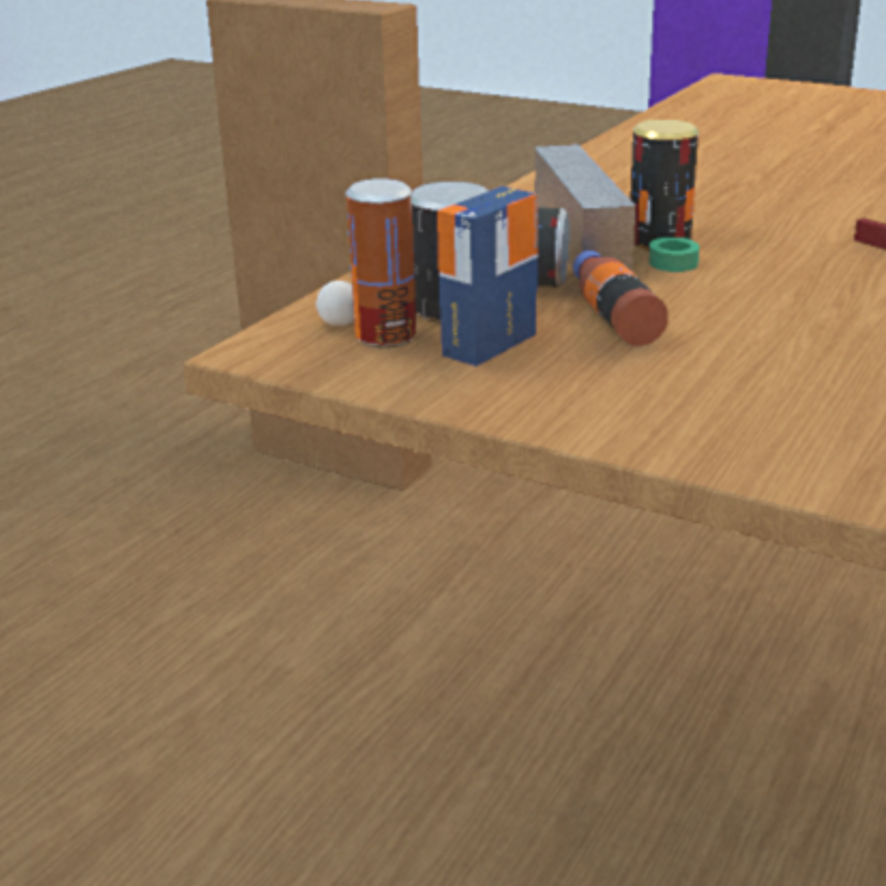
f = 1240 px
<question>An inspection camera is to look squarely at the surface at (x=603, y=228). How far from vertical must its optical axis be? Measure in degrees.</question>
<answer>90°</answer>
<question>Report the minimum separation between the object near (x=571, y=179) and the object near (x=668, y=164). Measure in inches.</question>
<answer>1.0 in</answer>
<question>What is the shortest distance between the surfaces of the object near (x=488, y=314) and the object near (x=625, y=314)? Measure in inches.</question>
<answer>2.2 in</answer>
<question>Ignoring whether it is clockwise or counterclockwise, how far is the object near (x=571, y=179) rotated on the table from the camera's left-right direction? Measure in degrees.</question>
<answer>82°</answer>
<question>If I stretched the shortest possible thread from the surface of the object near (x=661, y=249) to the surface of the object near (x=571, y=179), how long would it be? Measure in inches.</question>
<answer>1.1 in</answer>
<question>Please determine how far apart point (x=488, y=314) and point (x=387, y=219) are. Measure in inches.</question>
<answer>4.4 in</answer>
